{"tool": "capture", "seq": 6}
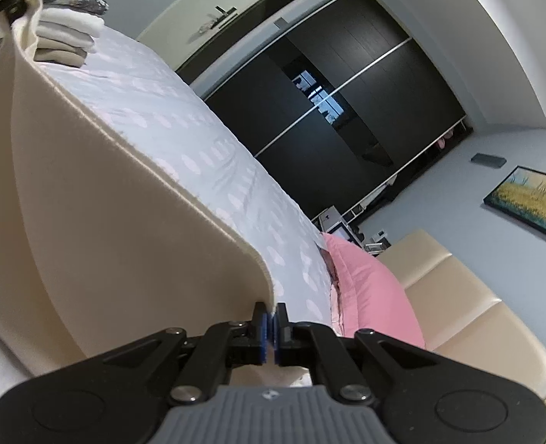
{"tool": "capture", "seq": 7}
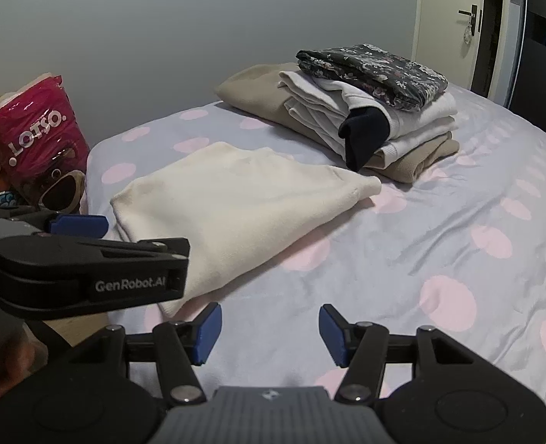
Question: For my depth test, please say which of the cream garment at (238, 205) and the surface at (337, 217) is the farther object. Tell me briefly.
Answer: The surface at (337, 217), by depth.

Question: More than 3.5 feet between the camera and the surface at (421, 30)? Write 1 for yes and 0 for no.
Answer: 1

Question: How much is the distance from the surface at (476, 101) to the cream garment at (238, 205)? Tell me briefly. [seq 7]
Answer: Looks like 4.3 feet.

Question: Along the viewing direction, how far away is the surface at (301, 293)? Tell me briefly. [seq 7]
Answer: Roughly 0.9 feet.

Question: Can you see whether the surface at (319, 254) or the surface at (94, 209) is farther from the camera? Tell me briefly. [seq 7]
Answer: Looks like the surface at (94, 209).

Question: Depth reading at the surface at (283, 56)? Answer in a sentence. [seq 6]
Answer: It's roughly 7.5 feet from the lens.

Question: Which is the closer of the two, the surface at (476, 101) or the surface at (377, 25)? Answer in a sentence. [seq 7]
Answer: It looks like the surface at (476, 101) is nearer.

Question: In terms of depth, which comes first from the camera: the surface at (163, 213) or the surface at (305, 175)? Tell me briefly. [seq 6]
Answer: The surface at (163, 213).

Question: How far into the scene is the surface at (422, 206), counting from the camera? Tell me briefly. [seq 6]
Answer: 6.9 feet, roughly.

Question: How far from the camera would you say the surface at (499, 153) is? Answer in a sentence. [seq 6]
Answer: It's about 5.6 feet away.

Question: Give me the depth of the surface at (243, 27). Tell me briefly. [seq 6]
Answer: Estimated at 7.1 feet.

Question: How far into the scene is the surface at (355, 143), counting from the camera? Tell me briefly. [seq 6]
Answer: 8.1 feet from the camera.

